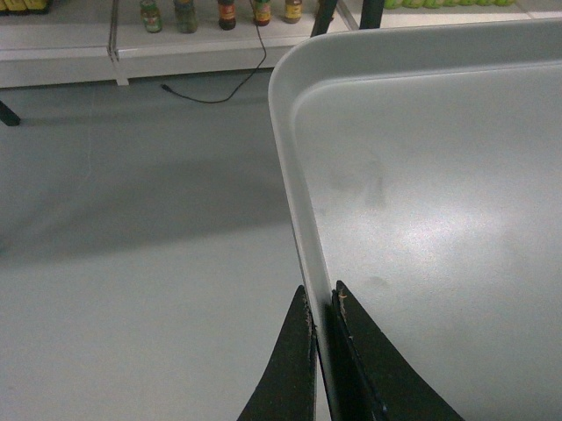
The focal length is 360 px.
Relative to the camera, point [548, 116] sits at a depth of 14.3 centimetres.
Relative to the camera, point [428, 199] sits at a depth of 11.9 centimetres.
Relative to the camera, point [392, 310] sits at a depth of 10.2 centimetres.
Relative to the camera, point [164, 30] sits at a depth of 132.0 centimetres.
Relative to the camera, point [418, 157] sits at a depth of 12.9 centimetres.
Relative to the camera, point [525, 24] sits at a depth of 14.5 centimetres.
